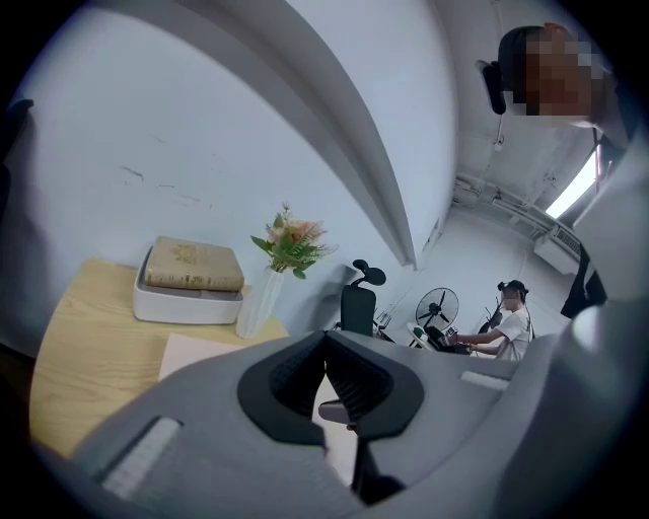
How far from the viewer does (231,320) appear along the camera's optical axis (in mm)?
368

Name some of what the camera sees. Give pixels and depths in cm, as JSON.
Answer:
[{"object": "thin white strip", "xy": [327, 396], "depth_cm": 32.8}]

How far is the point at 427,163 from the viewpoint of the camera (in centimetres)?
87.7

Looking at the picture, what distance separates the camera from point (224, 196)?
15.59 inches

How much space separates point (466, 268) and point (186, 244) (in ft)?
12.749

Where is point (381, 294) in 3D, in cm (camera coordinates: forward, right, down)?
(218.8, 84.7, 54.5)

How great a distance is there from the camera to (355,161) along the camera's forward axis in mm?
670

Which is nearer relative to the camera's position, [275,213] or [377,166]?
[275,213]

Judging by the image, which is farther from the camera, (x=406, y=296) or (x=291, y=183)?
(x=406, y=296)

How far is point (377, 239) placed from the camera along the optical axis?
124.7 cm

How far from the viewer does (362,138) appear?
0.524 m

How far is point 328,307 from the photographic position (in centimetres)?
121.3

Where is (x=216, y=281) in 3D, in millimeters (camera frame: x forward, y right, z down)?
(319, -260, 55)

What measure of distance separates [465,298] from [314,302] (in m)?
3.116

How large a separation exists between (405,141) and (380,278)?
0.903 m

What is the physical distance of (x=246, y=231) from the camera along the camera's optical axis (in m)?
0.501

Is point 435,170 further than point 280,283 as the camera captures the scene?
Yes

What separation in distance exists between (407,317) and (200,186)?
3375mm
